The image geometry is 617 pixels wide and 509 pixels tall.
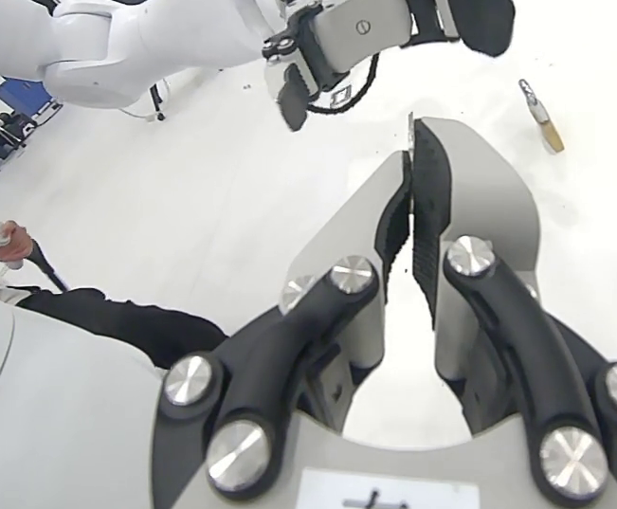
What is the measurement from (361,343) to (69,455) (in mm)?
389

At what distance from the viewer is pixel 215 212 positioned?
246.1 cm

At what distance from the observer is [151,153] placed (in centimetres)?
367.3

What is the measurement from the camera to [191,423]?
0.077 m

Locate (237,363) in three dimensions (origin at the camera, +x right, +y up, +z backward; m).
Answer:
(-0.011, -0.018, -0.086)

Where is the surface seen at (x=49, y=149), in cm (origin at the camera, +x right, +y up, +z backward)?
(-297.0, 120.9, -550.0)

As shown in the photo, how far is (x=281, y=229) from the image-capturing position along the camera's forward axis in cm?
197.8

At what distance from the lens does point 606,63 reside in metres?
0.344

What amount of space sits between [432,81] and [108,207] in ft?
11.108

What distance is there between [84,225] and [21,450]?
3.519m

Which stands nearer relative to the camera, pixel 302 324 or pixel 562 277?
pixel 302 324

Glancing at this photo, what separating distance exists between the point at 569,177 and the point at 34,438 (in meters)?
0.452

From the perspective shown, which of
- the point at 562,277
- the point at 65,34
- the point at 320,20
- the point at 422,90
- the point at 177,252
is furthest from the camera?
the point at 177,252

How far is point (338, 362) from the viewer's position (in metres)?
0.092

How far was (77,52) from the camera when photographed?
462 millimetres

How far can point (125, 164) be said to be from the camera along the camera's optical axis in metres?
3.870

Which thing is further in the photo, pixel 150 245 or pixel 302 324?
pixel 150 245

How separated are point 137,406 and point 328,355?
0.421m

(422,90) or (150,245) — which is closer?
(422,90)

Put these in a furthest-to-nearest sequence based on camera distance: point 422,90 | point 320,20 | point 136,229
point 136,229 → point 422,90 → point 320,20

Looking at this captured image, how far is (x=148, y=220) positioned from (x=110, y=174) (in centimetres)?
126.2

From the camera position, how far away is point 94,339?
46.6 cm

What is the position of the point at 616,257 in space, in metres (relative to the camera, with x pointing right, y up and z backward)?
(0.199, -0.006, -0.268)
